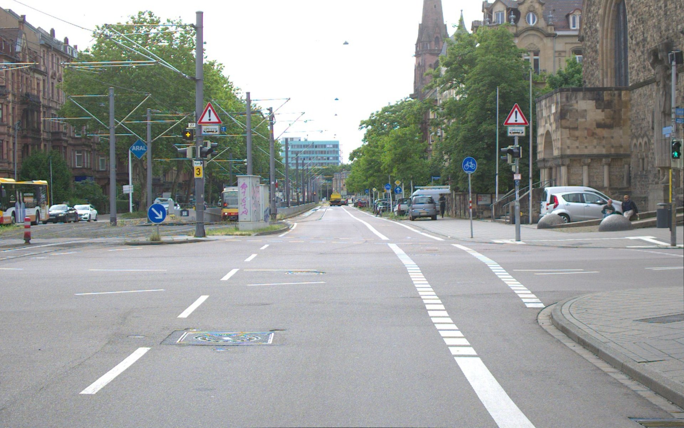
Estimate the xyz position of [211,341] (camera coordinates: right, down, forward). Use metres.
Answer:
(-1.40, 1.44, 13.35)

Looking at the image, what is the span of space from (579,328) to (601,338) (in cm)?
93

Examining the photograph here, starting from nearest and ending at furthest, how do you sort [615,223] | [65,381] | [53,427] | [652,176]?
[53,427] → [65,381] → [615,223] → [652,176]

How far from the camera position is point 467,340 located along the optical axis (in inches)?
532

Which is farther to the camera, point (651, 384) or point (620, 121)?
point (620, 121)

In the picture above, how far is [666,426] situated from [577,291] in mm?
10272

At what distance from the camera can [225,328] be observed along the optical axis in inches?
567

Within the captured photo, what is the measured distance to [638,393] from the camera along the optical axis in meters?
10.2

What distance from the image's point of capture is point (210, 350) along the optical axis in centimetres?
1258

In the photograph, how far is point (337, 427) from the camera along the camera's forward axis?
27.8 ft

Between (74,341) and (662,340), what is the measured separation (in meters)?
6.19

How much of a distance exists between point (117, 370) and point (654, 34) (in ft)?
172

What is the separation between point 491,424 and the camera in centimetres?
867

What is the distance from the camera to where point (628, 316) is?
1464 centimetres

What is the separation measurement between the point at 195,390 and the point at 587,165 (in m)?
54.8

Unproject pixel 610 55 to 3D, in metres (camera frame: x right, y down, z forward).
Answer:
(15.40, -8.70, 69.43)

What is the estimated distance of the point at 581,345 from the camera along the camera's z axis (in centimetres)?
1333

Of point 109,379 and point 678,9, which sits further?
point 678,9

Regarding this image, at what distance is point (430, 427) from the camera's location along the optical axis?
865 cm

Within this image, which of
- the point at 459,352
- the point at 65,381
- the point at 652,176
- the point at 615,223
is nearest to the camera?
the point at 65,381

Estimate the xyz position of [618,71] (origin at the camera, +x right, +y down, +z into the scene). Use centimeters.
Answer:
(1573, -774, 6887)

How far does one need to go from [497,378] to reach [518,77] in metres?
68.4

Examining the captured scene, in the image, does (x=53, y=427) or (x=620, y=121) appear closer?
(x=53, y=427)
